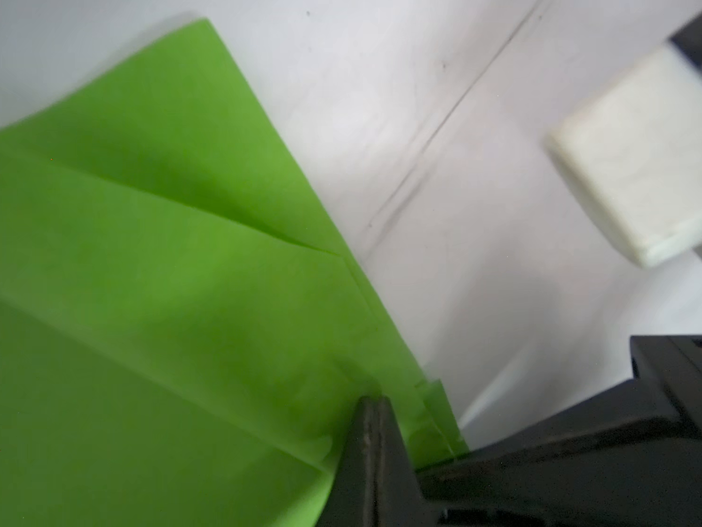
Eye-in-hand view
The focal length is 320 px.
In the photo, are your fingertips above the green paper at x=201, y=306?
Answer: no
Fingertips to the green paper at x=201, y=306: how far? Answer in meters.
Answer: 0.057 m
